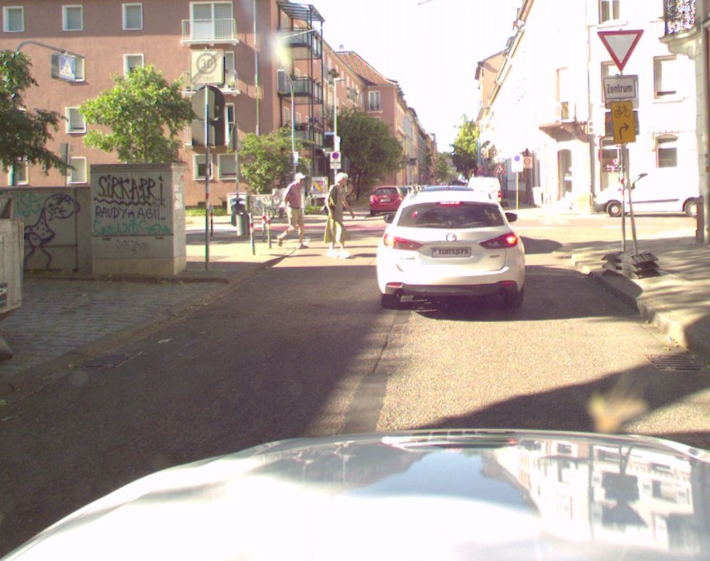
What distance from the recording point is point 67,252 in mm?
11870

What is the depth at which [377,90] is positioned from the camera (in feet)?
227

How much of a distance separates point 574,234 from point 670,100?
576 inches

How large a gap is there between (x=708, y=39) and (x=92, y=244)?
1179cm

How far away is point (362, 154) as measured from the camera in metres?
43.6

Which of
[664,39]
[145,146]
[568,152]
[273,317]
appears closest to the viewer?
[273,317]

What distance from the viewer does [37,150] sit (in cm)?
1796

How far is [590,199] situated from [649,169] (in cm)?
616

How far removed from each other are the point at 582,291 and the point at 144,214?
24.0 feet

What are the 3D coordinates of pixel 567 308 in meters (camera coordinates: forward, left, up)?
(7.67, -2.63, -0.34)

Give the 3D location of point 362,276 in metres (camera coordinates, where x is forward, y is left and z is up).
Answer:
(11.01, -0.19, 0.11)

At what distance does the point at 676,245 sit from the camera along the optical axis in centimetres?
1170

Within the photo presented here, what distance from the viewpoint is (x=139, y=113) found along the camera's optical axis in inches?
1066

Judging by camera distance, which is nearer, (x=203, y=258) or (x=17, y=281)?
(x=17, y=281)

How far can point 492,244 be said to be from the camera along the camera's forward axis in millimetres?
7286

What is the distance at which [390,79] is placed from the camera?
2904 inches

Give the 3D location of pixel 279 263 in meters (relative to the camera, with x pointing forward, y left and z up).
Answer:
(13.28, 1.39, 0.40)

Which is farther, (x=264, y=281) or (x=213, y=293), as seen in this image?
(x=264, y=281)

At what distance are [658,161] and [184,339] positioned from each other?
26581mm

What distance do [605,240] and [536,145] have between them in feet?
76.7

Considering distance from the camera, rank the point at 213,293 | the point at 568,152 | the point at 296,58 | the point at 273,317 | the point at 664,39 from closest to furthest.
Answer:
the point at 273,317
the point at 213,293
the point at 664,39
the point at 568,152
the point at 296,58

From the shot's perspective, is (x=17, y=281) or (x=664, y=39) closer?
(x=17, y=281)

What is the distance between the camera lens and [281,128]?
33.8 metres
